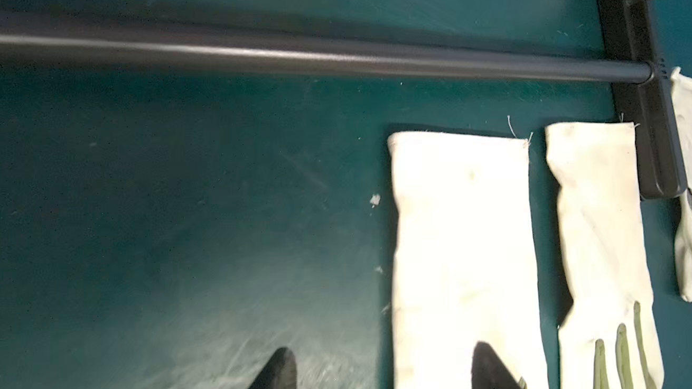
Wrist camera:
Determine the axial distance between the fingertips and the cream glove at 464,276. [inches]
4.2 inches

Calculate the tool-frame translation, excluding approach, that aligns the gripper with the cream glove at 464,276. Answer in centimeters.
Right by 5.3 centimeters; down by 8.2 centimeters

